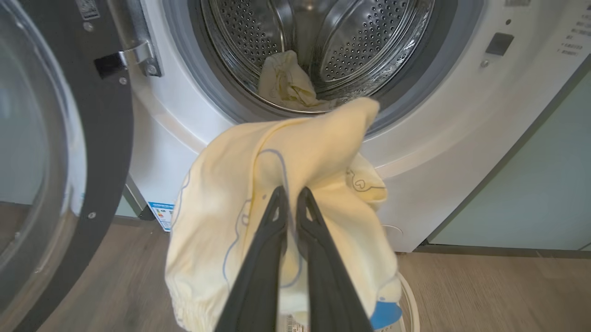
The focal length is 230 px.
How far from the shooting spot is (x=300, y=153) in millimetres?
96

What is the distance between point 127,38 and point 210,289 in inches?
10.70

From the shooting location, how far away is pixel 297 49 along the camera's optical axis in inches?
22.04

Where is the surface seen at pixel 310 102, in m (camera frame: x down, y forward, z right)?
(-0.134, 0.508, 0.038)

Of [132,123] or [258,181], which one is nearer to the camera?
[258,181]

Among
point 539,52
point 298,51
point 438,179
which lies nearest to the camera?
point 539,52

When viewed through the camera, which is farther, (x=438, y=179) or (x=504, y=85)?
(x=438, y=179)

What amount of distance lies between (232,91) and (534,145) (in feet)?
1.424

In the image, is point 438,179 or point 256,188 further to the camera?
point 438,179

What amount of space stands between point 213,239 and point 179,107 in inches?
10.29

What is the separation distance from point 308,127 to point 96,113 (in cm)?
23.4

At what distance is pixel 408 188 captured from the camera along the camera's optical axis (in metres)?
0.377

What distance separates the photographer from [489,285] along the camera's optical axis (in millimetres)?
528

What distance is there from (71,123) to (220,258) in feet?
0.433

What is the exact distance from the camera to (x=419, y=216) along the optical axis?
436mm

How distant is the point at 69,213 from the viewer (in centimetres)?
15.5

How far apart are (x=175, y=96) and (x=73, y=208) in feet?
0.635

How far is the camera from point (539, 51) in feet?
0.726

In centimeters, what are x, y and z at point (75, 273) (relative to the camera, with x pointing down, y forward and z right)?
(13.1, 25.1, -25.6)

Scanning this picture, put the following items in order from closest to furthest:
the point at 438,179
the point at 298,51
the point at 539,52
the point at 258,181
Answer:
the point at 258,181
the point at 539,52
the point at 438,179
the point at 298,51

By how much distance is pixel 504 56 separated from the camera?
24.1 cm

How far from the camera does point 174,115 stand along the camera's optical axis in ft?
1.065

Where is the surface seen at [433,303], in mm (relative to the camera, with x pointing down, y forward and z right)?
(315, 487, 309)
